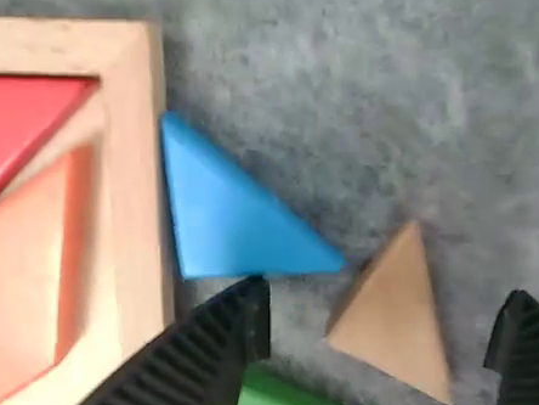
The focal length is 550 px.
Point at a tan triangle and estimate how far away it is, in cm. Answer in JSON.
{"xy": [395, 326], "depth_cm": 12.1}
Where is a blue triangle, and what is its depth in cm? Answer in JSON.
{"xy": [230, 224], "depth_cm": 11.4}
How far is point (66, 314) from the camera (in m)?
0.125
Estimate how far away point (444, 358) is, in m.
0.130
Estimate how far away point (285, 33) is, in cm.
11.2
